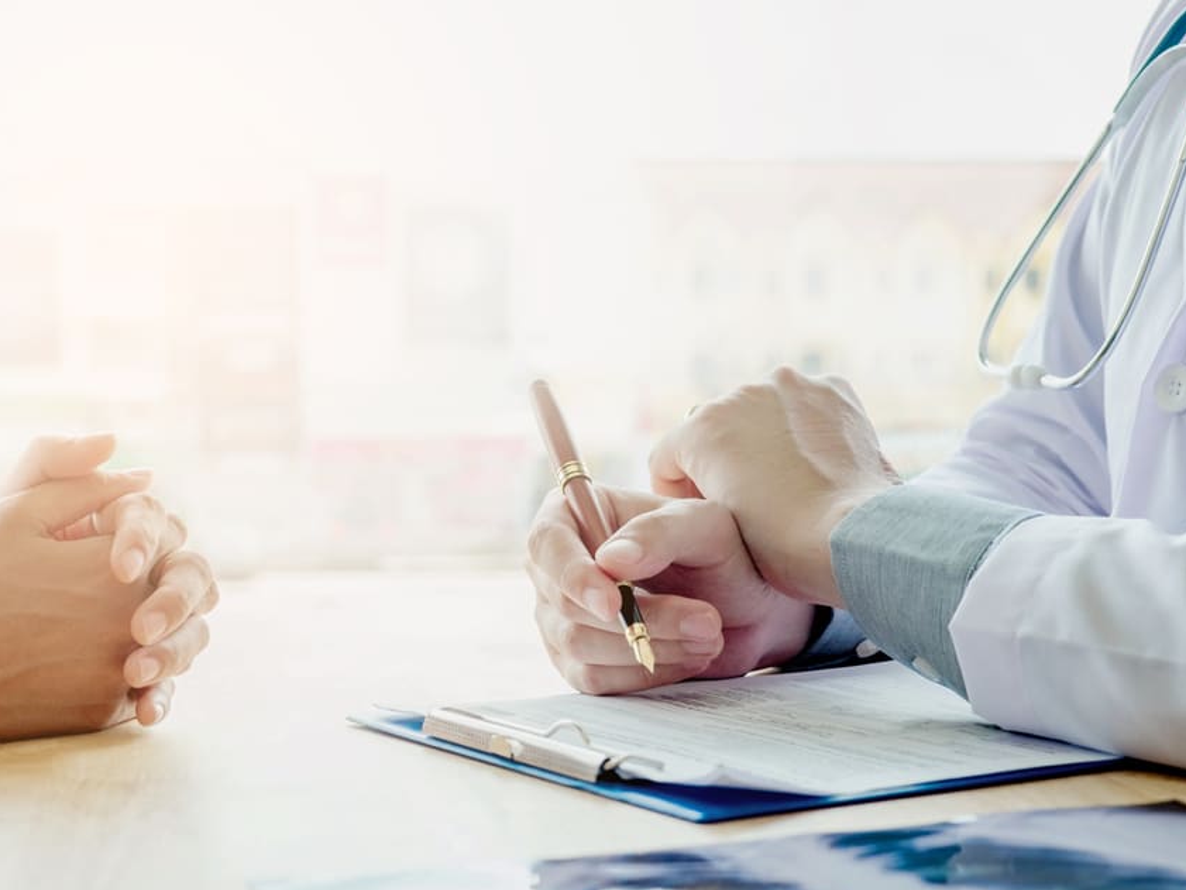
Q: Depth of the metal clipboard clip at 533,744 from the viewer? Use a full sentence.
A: The metal clipboard clip at 533,744 appears at a camera distance of 86.9 centimetres.
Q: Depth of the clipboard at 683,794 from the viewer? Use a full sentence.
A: The clipboard at 683,794 appears at a camera distance of 80.7 centimetres.
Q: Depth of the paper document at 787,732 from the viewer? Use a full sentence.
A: The paper document at 787,732 appears at a camera distance of 91.1 centimetres.
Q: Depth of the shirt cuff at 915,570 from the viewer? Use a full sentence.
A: The shirt cuff at 915,570 appears at a camera distance of 93.0 centimetres.
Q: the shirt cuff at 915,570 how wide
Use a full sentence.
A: The shirt cuff at 915,570 has a width of 7.7 centimetres.
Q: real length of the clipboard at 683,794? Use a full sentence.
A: Along its longest axis, the clipboard at 683,794 measures 29.0 centimetres.
